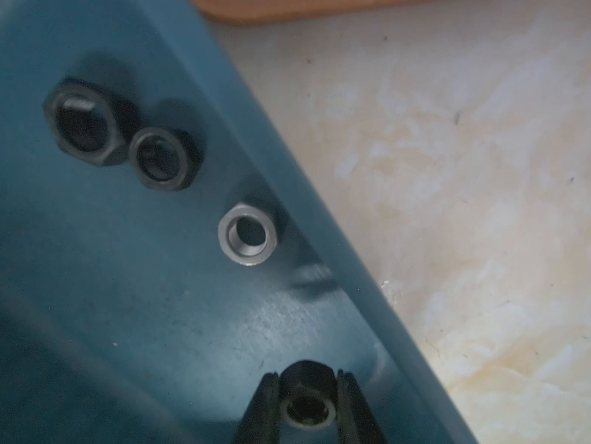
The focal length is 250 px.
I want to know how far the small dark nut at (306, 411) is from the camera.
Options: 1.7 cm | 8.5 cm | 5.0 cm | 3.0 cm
8.5 cm

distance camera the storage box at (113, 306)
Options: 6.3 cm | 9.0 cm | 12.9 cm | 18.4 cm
12.9 cm

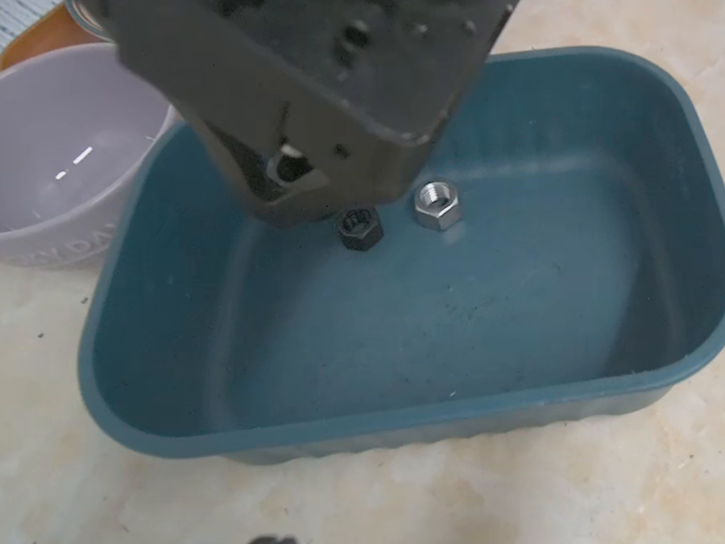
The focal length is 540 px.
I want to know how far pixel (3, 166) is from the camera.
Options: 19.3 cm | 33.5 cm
33.5 cm

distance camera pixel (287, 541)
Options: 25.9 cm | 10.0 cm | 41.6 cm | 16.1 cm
10.0 cm

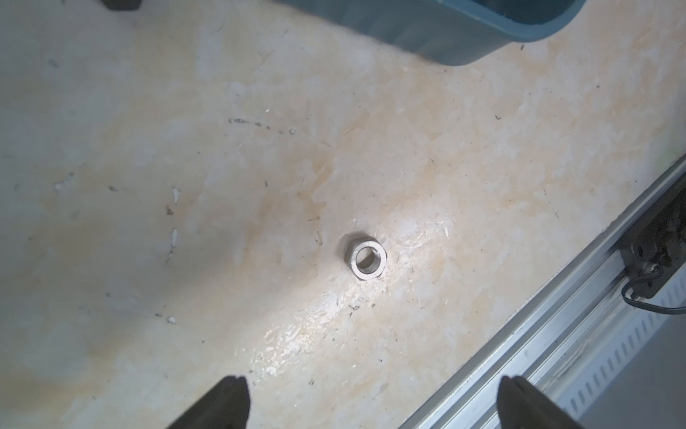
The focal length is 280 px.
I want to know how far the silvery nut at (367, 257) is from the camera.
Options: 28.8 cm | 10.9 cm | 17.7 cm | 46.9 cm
17.7 cm

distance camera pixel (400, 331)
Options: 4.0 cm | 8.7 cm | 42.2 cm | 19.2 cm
19.2 cm

